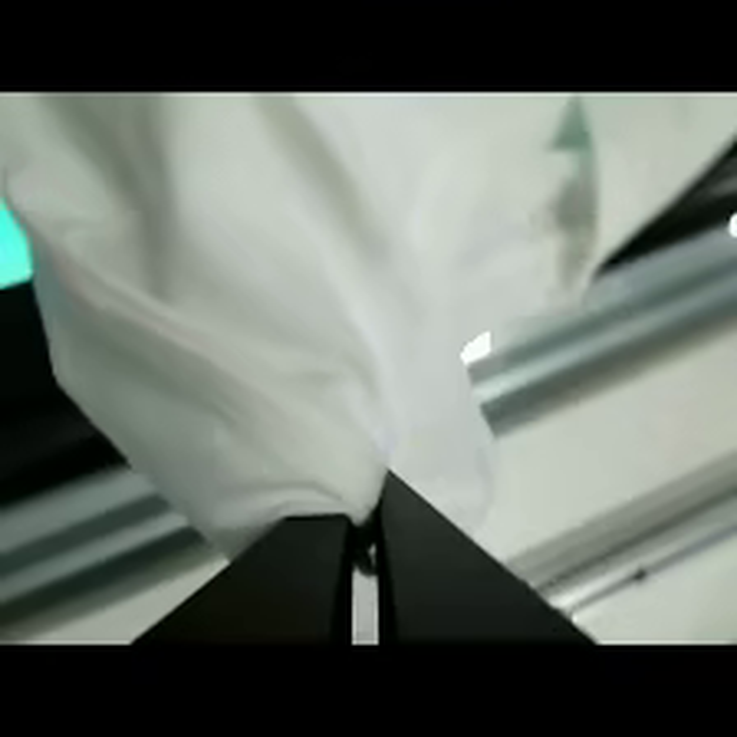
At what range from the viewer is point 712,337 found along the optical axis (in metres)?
0.342

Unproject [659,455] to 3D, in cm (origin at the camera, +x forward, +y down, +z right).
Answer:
(35.5, 3.4, 14.2)

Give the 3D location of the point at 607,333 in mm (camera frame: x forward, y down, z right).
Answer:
(320, -19, 106)

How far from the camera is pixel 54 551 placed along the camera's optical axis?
0.273 m

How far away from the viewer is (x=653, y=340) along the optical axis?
33.0 cm

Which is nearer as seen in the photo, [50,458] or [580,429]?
[50,458]

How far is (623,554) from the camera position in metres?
0.367

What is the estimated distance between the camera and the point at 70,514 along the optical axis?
270 mm

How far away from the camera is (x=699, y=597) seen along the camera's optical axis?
39.8 cm

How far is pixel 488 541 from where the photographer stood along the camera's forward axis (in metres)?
0.338

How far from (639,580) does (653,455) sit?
68 millimetres

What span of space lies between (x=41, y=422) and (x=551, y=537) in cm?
22.0

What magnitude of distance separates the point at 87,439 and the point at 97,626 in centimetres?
7.4

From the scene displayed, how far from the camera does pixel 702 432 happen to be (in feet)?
1.181

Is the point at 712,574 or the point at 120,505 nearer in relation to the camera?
the point at 120,505

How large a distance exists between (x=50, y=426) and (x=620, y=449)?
0.234 meters

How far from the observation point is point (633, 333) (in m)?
0.325

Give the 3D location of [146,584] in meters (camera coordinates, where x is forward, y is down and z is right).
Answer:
(0.287, 0.074, -0.072)

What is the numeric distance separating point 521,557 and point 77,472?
193mm
